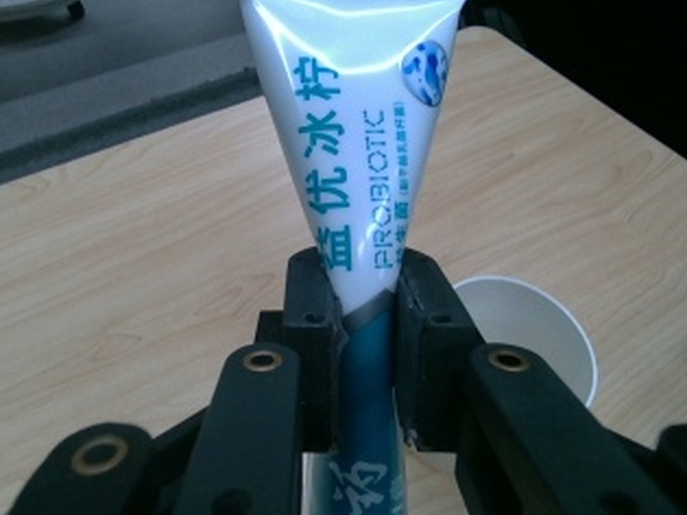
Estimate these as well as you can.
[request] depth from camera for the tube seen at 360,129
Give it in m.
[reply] Around 0.08 m
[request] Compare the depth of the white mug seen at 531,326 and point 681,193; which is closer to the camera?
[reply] The white mug seen at 531,326
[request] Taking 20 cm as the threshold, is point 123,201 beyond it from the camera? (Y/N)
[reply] Y
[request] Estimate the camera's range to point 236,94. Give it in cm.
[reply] Around 142 cm
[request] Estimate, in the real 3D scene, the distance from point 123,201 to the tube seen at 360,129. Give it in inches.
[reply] Around 13 in
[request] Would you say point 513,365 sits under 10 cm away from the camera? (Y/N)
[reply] Y
